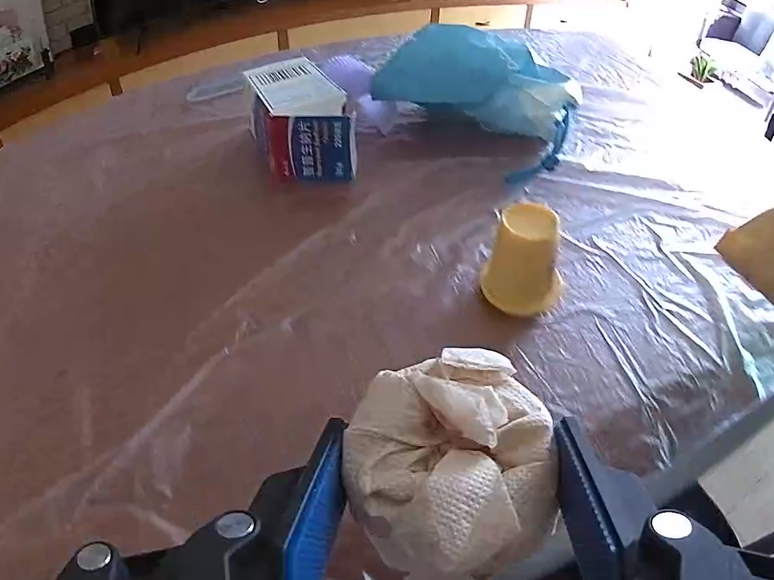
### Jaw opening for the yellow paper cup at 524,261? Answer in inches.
around 1.1 inches

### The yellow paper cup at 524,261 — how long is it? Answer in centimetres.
around 4.7 centimetres

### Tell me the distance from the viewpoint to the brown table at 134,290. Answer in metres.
around 0.197 metres

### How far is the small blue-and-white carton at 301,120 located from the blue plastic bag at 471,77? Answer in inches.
around 3.8 inches

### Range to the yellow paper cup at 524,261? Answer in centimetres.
around 18.7 centimetres

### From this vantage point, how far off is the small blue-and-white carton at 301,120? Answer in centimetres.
around 23.3 centimetres

